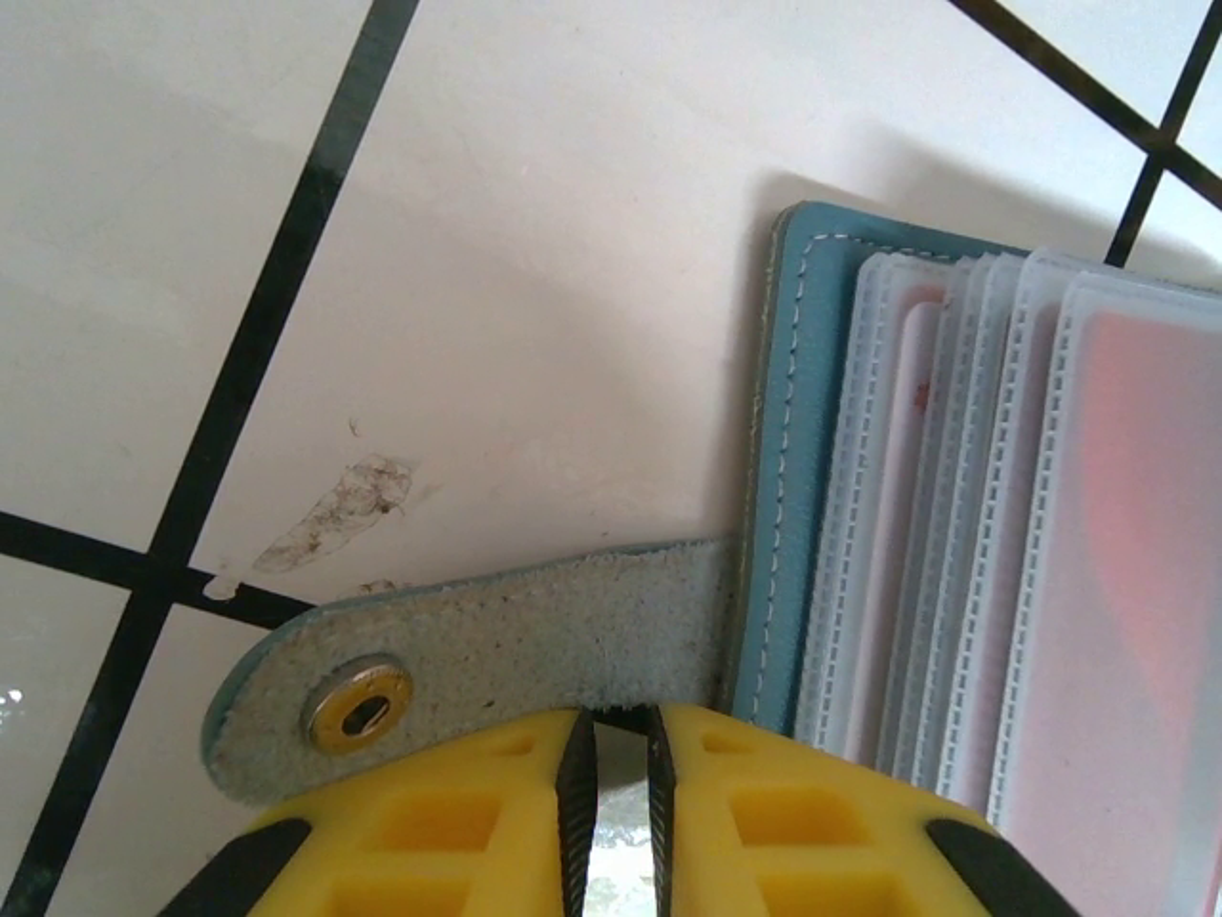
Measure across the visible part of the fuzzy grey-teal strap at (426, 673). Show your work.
Real span ≈ 6.0 cm
Edges: (203, 726), (723, 605)
Span in pixels = √((723 − 203)² + (726 − 605)²) = 534 px
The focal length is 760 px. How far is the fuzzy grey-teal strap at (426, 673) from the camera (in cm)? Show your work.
Depth = focal length × real span ÷ span in pixels = 760 × 6.0 ÷ 534 = 8.5 cm
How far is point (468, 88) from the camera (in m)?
0.079
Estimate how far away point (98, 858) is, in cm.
7.8
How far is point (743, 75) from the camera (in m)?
0.087
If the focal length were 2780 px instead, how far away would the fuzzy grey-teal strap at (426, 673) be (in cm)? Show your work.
Depth = focal length × real span ÷ span in pixels = 2780 × 6.0 ÷ 534 = 31.2 cm
